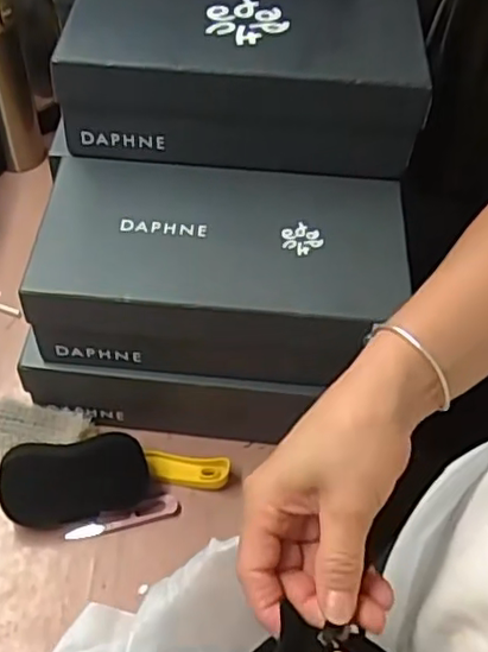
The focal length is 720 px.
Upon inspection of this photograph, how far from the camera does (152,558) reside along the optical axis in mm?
619

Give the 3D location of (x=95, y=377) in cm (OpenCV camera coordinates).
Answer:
(-13.0, 4.4, 62.2)

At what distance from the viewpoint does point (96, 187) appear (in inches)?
24.10

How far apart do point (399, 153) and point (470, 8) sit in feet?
1.10

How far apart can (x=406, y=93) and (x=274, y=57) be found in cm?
10.6

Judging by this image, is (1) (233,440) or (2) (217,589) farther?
(1) (233,440)

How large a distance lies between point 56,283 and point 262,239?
0.551 feet

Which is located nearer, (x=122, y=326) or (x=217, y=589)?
(x=217, y=589)

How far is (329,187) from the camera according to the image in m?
0.63

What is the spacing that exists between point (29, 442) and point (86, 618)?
23.7 centimetres

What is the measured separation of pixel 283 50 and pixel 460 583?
0.42 meters

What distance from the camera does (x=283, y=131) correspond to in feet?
1.98

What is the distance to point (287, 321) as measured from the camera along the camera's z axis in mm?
547

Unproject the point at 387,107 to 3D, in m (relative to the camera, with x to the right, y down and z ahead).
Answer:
(0.112, -0.172, 0.578)

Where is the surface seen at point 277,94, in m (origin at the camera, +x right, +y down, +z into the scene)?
(0.025, -0.183, 0.574)

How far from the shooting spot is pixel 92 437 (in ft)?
2.14

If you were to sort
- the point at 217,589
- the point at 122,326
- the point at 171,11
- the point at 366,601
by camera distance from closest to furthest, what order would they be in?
the point at 366,601 < the point at 217,589 < the point at 122,326 < the point at 171,11

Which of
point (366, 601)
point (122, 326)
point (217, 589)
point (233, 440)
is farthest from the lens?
point (233, 440)

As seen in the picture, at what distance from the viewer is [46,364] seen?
61.3 cm

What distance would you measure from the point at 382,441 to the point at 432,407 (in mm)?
53

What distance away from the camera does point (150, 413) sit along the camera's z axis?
0.66 m

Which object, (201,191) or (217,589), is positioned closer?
(217,589)

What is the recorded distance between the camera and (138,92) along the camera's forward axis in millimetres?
572
